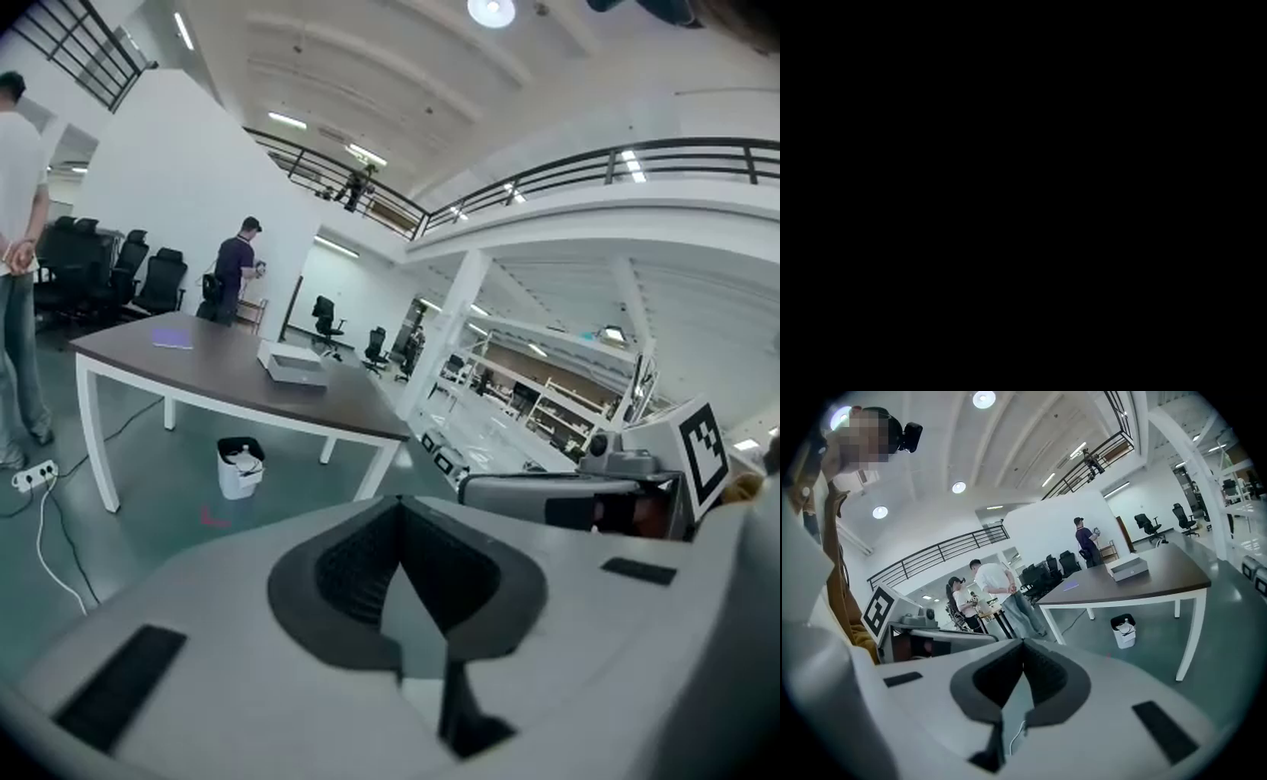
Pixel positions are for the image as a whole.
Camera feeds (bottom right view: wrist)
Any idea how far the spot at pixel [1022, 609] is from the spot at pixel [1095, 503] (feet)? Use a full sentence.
The distance of the spot at pixel [1022, 609] from the spot at pixel [1095, 503] is about 10.3ft.
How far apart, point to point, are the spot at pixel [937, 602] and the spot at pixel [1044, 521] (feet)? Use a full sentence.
The spot at pixel [937, 602] and the spot at pixel [1044, 521] sit about 21.7ft from each other.
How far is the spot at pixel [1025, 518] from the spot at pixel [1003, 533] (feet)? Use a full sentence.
From the spot at pixel [1025, 518] to the spot at pixel [1003, 533] it is 5.5ft.
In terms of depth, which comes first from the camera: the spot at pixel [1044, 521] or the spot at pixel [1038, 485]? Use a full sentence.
Weighing the spot at pixel [1044, 521] against the spot at pixel [1038, 485] for camera distance, the nearer is the spot at pixel [1044, 521].
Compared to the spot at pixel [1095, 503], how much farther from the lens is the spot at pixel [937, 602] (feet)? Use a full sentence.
The distance from the camera to the spot at pixel [937, 602] exceeds that to the spot at pixel [1095, 503] by 10.4ft.
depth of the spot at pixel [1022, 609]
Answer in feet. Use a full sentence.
Measured from the camera, the spot at pixel [1022, 609] is 6.1ft away.
